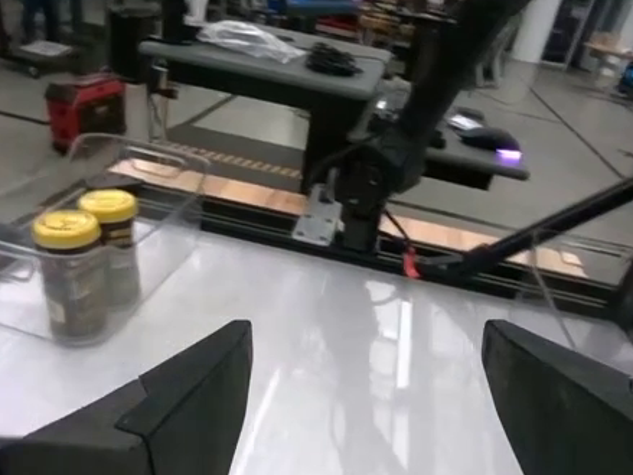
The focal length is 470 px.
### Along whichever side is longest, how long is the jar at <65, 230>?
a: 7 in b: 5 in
b

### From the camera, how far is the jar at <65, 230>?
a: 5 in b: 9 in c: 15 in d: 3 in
c

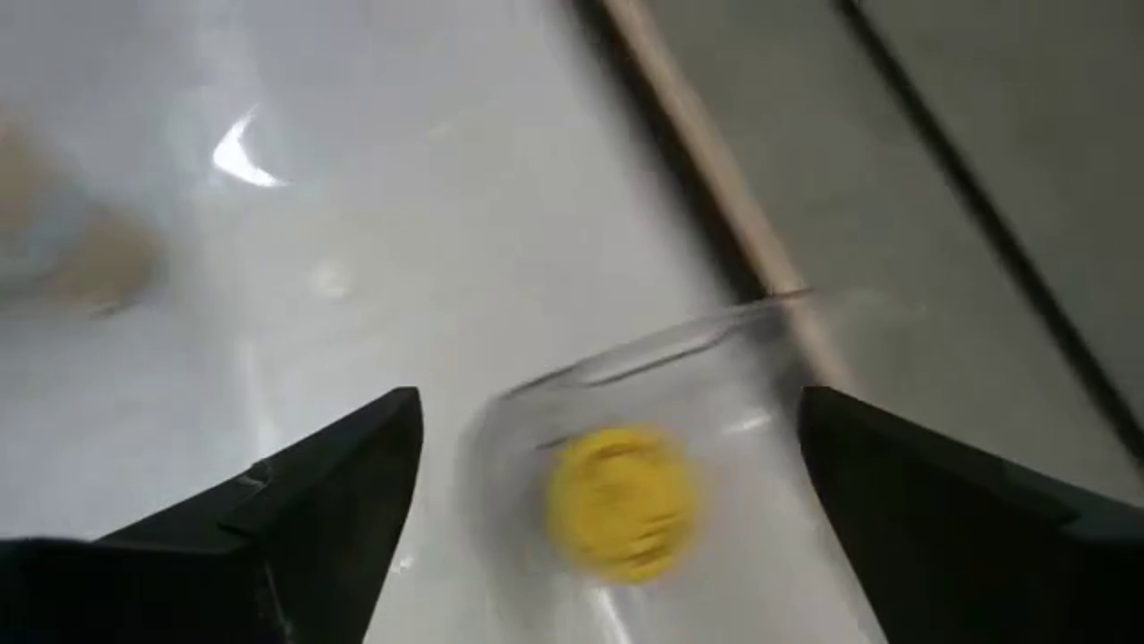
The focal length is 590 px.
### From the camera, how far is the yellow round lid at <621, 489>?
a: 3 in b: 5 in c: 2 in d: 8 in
d

